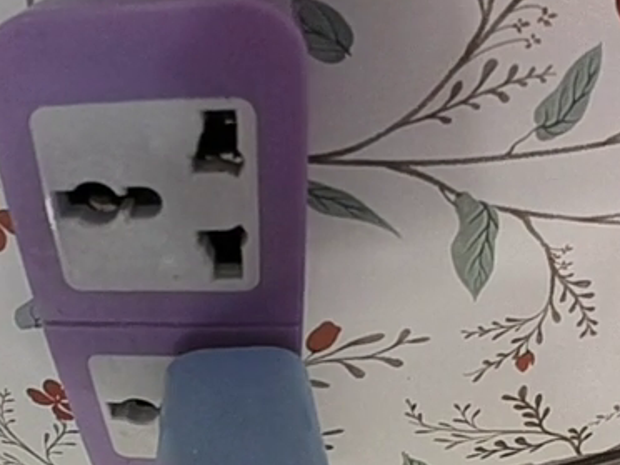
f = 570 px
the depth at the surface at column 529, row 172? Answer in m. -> 0.122 m
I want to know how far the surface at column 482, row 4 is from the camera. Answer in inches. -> 4.0 in
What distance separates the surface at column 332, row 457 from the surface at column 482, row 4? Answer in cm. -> 13.7 cm
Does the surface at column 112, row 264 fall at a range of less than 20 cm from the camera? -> Yep
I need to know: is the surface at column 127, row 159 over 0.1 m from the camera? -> Nope
